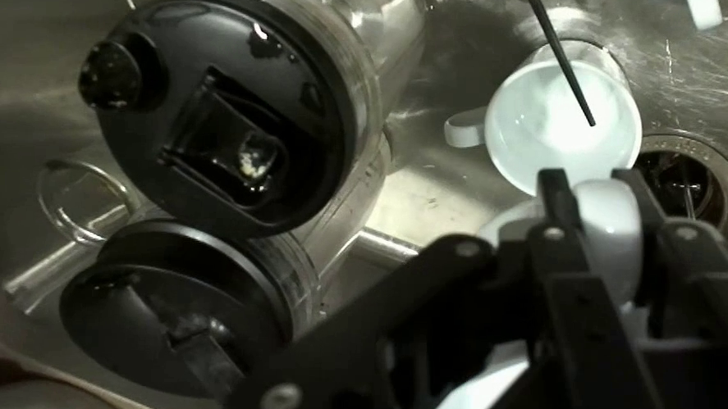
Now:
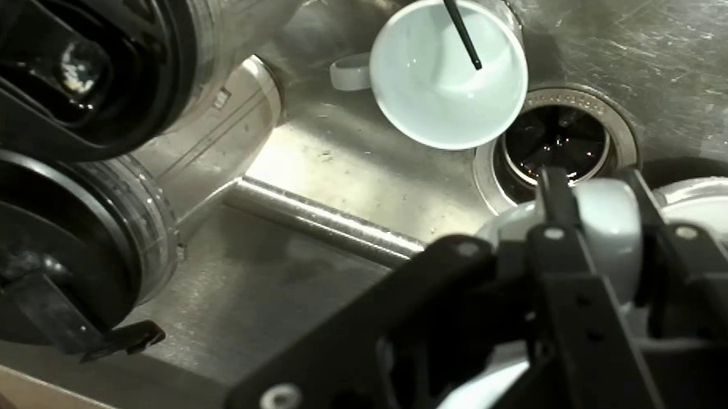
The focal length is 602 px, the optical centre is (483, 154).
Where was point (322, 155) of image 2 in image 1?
[429, 203]
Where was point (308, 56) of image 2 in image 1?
[415, 108]
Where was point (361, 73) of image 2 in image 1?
[475, 130]
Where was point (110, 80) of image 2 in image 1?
[285, 168]
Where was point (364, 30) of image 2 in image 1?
[470, 85]
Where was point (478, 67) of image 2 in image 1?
[591, 124]
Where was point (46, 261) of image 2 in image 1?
[211, 322]
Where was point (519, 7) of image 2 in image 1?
[624, 58]
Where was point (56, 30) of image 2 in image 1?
[237, 124]
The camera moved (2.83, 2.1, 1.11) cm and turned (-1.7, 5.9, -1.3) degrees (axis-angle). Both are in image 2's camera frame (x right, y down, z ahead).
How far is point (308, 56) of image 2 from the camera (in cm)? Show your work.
In image 1: (415, 108)
Lens distortion: small
Corrected for the turn = (415, 108) rotated by (1.7, -5.9, 1.3) degrees = (352, 87)
Shift in x = 352 − 308 = 44 px
Pixels from centre = 352 − 483 = -131 px
Depth = (focal length × move right − pixels from centre × move ahead) / shift = (602 × 2.83 − (-131) × 1.11) / 44 = (1703.66 − (-145.41)) / 44 = 1849.07 / 44 = 42.0 cm
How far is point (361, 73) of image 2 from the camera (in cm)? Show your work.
In image 1: (475, 130)
Lens distortion: small
Corrected for the turn = (475, 130) rotated by (1.7, -5.9, 1.3) degrees = (413, 111)
Shift in x = 413 − 361 = 52 px
Pixels from centre = 413 − 483 = -70 px
Depth = (focal length × move right − pixels from centre × move ahead) / shift = (602 × 2.83 − (-70) × 1.11) / 52 = (1703.66 − (-77.7)) / 52 = 1781.36 / 52 = 34.3 cm
